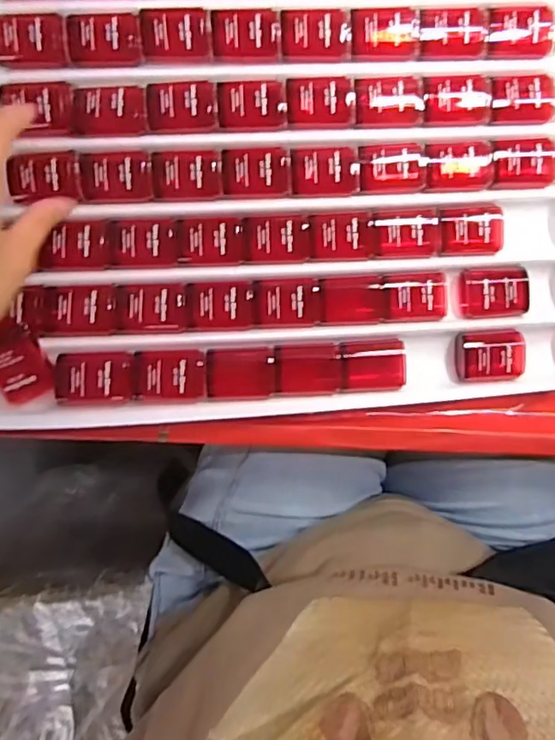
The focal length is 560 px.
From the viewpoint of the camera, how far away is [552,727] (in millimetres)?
247

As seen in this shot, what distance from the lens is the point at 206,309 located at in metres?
0.341

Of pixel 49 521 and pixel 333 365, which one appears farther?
pixel 49 521

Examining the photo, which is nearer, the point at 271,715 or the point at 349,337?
the point at 271,715

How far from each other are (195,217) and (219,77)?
9.0 centimetres

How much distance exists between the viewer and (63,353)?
0.345 m

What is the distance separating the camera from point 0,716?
2.511ft

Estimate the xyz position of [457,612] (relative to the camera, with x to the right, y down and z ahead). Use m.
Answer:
(0.100, 0.126, 0.320)

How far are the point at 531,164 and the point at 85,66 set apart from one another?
0.932 ft

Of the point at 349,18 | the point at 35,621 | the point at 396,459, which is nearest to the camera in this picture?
the point at 349,18

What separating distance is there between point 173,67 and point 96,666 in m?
0.702

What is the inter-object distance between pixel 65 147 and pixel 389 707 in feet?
1.113

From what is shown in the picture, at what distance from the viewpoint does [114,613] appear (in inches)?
29.36

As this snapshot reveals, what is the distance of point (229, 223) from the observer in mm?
335

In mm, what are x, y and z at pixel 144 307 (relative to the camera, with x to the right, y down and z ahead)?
(-78, -42, 342)

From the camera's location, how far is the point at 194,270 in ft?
1.115

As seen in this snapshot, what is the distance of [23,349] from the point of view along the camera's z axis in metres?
0.336

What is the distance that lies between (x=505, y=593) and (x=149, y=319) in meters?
0.267

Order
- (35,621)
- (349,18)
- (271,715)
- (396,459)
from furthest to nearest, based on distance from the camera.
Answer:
(35,621)
(396,459)
(349,18)
(271,715)

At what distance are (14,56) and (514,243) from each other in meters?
0.335

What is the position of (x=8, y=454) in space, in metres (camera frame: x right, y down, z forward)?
(-0.382, 0.105, 0.887)

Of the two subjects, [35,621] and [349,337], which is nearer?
[349,337]

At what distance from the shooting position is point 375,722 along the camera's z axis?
266 millimetres
